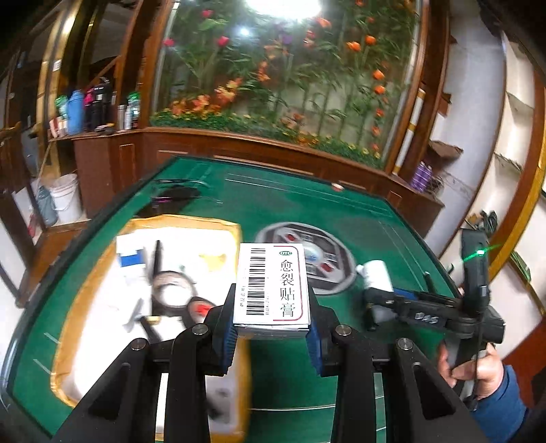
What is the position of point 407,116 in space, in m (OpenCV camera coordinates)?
(0.984, -0.852, 1.081)

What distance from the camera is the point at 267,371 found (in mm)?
191

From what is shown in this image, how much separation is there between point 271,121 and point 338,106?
1.561 ft

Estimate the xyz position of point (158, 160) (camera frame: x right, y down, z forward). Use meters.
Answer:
(-0.778, -0.525, 1.245)

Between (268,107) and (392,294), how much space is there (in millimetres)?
1329

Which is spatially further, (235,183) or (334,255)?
(235,183)

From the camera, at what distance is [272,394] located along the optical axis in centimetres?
17.0

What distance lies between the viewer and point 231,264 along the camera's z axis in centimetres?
27.3

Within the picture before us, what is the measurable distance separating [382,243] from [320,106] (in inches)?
44.38

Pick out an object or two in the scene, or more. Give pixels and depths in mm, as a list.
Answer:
- medicine box (271, 285): 96 mm
- yellow tray (235, 231): 314 mm

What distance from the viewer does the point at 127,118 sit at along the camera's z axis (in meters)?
1.039

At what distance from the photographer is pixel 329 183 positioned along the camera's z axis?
0.710 m

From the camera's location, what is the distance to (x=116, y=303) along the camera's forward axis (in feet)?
0.642

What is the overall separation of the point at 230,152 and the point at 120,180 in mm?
839

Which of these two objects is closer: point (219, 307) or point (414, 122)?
point (219, 307)

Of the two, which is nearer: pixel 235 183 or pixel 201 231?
pixel 201 231

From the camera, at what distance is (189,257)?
0.274m

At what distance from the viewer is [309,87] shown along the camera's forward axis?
1.092 meters
